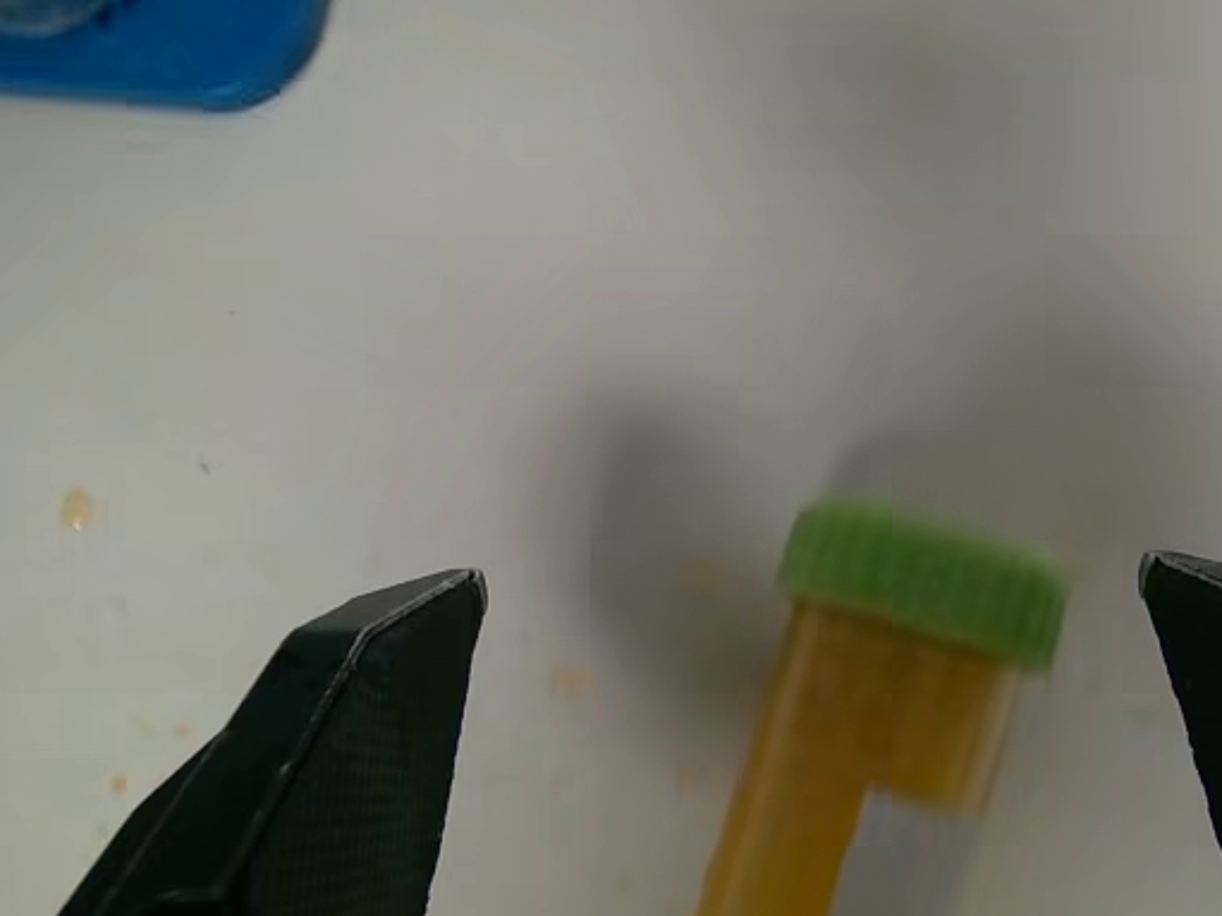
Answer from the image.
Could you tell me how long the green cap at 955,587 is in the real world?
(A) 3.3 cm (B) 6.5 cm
(A) 3.3 cm

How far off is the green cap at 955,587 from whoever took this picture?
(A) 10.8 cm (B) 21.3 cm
(A) 10.8 cm

